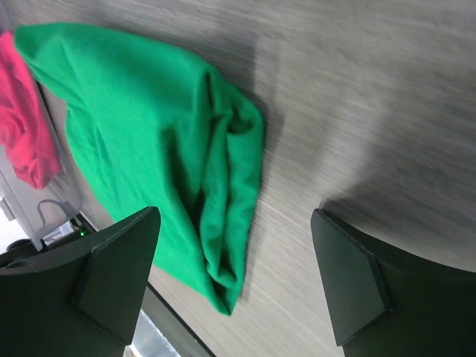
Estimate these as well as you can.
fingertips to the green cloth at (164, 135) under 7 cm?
yes
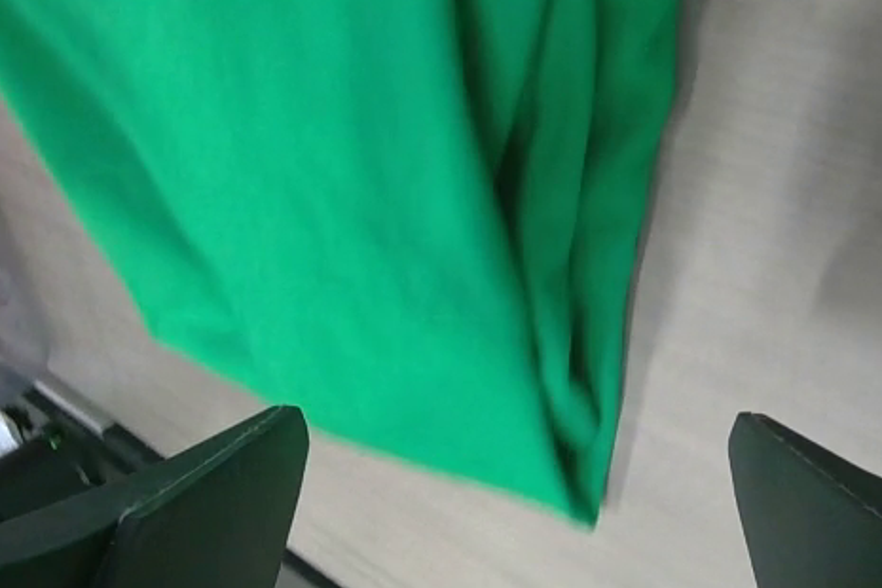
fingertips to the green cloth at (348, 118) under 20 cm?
yes
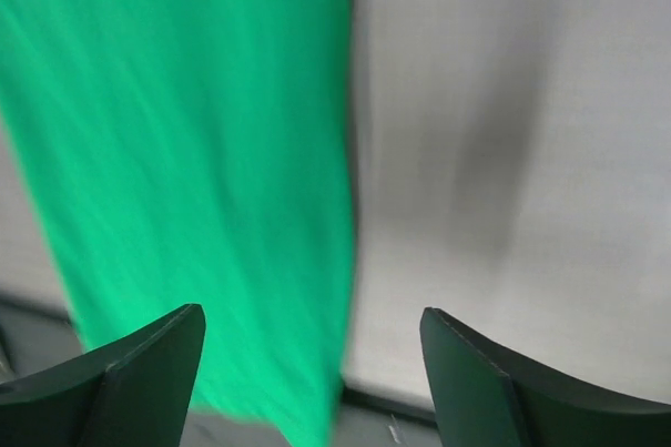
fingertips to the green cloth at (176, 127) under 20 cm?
yes
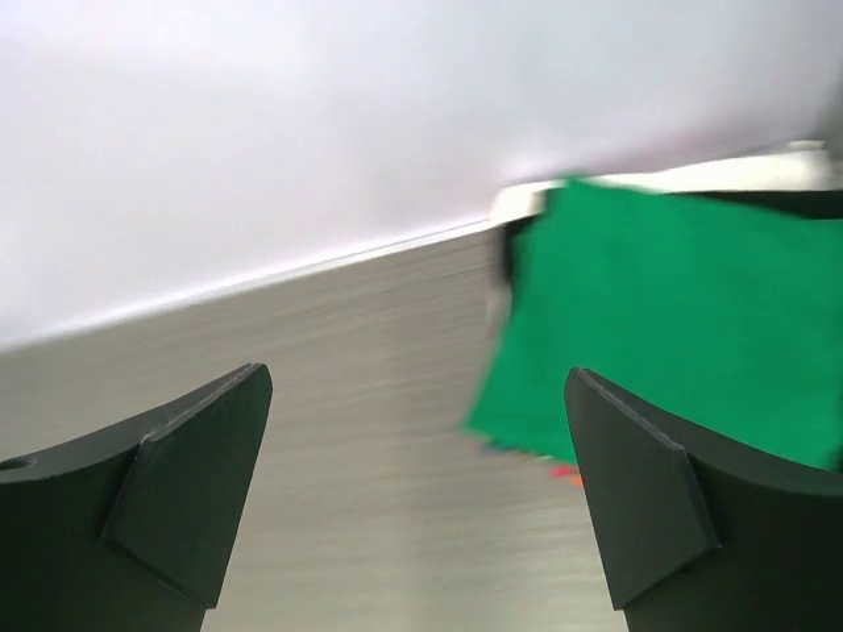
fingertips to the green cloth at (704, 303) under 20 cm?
no
